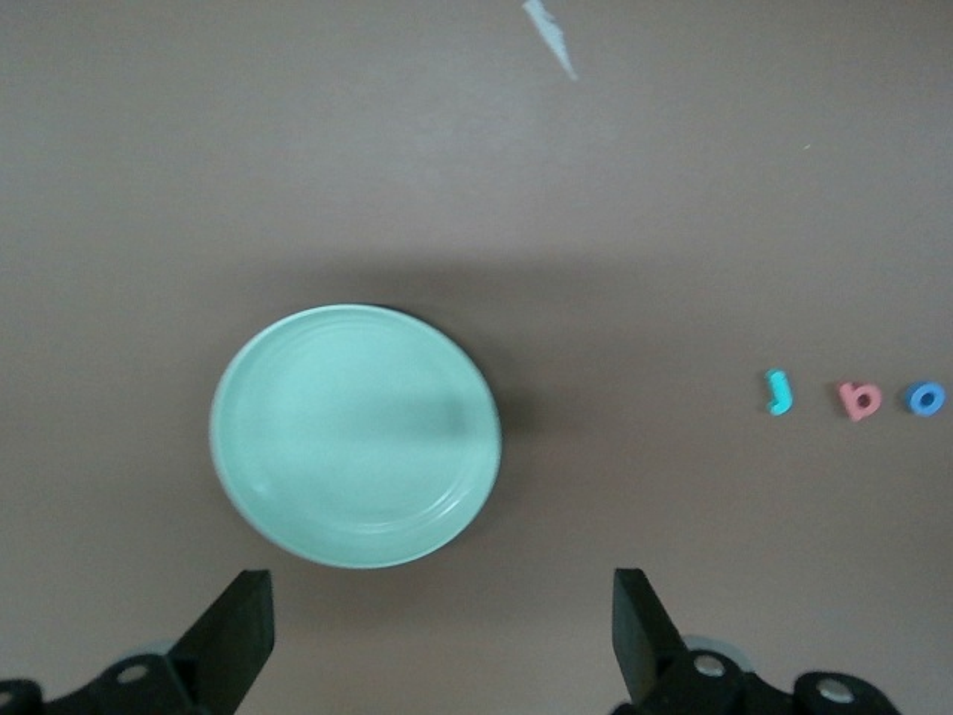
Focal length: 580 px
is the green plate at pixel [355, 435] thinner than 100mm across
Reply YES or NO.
NO.
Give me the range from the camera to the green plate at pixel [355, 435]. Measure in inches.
Depth: 16.6in.
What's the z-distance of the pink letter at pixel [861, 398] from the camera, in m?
Somewhere near 0.425m.
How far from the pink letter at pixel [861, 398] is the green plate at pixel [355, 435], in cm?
Looks like 37.5cm.
